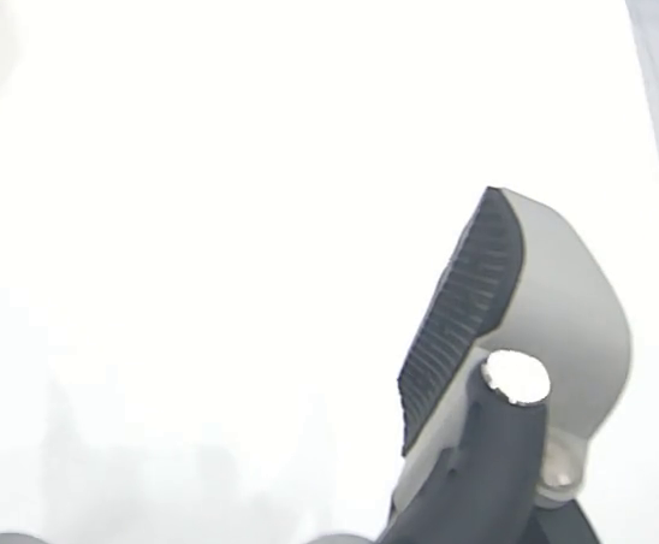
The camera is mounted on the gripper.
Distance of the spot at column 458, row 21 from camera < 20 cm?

No.

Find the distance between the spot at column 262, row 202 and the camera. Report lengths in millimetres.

Approx. 328 mm.

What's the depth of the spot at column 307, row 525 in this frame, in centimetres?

Approx. 25.7 cm.

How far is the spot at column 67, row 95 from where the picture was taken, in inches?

Approx. 13.5 in.

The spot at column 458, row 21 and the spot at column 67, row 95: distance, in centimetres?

Approx. 28.0 cm.

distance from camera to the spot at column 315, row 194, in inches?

Approx. 13.2 in.

